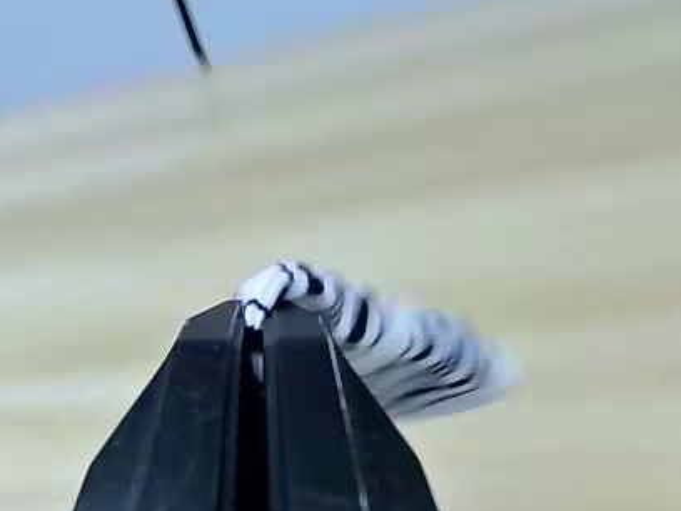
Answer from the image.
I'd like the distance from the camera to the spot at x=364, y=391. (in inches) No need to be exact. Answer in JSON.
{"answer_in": 3}

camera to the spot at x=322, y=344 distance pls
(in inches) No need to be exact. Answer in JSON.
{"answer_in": 3}

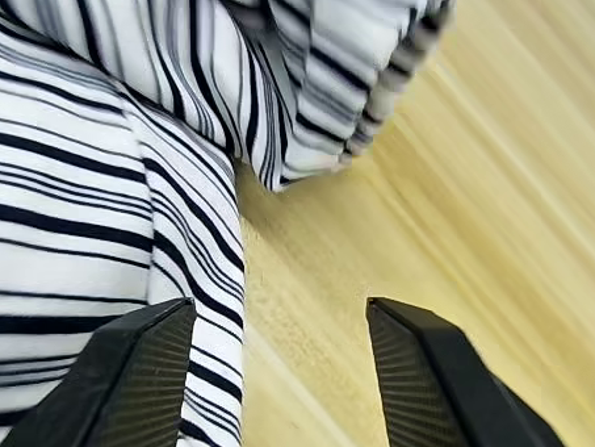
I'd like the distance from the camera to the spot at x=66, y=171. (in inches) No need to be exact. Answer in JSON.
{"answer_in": 5}

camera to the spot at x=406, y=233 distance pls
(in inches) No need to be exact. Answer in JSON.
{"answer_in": 7}

